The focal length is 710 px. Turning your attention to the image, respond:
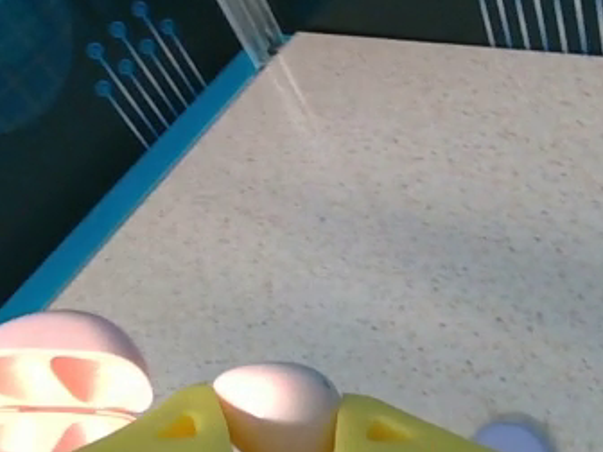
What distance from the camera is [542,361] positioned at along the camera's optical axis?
0.47 meters

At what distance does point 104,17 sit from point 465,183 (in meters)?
0.43

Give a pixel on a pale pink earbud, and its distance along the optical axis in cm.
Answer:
(282, 427), 8.5 cm

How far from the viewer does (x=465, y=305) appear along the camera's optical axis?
20.23 inches

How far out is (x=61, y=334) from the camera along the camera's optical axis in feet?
0.49

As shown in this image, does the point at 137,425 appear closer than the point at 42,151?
Yes

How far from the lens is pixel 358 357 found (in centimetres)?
52.1

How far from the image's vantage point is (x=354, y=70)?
759mm

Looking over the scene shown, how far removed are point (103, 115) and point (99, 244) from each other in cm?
14.7

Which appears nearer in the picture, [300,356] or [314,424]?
[314,424]

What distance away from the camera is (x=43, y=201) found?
0.75 meters

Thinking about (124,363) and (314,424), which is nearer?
(314,424)

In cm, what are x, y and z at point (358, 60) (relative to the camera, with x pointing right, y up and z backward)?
(6.2, 18.4, -76.9)

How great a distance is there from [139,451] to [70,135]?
0.73 metres

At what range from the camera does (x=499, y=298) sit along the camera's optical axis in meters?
0.51

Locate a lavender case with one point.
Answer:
[512, 443]

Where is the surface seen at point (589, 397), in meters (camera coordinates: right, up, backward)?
(0.174, -0.103, -0.440)

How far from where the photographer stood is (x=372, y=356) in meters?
0.52

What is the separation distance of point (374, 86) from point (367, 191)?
14.9 centimetres
